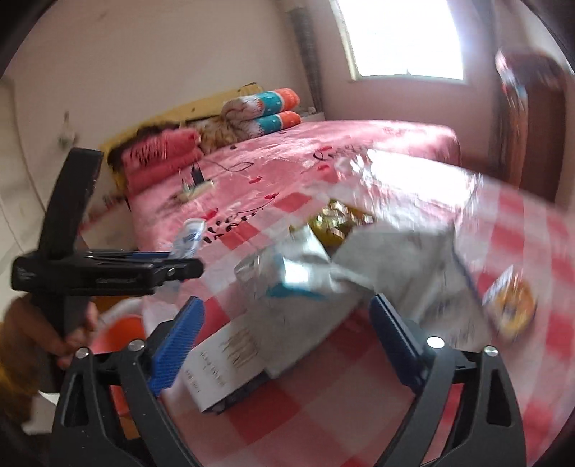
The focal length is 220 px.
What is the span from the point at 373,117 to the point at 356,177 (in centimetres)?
248.2

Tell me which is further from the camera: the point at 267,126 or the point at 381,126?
the point at 267,126

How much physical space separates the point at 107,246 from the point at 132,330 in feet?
5.266

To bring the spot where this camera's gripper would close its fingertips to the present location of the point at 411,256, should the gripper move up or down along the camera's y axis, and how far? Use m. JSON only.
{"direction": "up", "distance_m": 0.022}

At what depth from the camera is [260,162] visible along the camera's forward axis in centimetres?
102.6

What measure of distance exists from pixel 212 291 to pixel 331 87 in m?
3.053

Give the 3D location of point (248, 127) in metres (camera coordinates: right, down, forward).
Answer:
(-0.360, -0.962, 1.760)

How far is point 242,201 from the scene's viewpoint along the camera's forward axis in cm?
69.4

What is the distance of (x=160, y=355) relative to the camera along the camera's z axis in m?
0.064

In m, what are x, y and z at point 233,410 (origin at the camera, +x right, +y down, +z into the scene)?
(-0.045, 0.137, 0.131)

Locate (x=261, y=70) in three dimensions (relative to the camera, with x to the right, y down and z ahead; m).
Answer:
(-0.355, -2.056, 2.162)

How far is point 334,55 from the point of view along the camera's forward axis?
2.075 metres

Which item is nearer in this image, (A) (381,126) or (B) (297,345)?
(B) (297,345)

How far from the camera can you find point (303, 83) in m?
2.579

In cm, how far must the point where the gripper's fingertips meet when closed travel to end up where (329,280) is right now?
3.9

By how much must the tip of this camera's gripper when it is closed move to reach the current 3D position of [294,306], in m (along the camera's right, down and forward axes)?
(0.002, 0.013, 0.024)

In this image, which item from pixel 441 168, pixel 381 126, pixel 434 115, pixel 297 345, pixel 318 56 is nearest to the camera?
pixel 297 345

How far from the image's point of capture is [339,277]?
156 millimetres

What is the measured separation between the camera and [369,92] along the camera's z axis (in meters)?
2.120

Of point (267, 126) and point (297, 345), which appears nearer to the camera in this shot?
point (297, 345)

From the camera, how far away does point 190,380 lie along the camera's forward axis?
0.417 ft

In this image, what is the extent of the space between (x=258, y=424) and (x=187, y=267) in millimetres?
134

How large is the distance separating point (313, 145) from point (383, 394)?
109.7 centimetres

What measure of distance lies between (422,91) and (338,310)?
102.55 inches

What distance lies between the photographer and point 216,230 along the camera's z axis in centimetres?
57.5

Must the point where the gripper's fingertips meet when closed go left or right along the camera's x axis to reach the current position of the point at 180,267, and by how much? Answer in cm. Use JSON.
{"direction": "left", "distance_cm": 8.1}

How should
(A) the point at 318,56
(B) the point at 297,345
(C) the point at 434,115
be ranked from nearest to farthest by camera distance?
(B) the point at 297,345, (C) the point at 434,115, (A) the point at 318,56
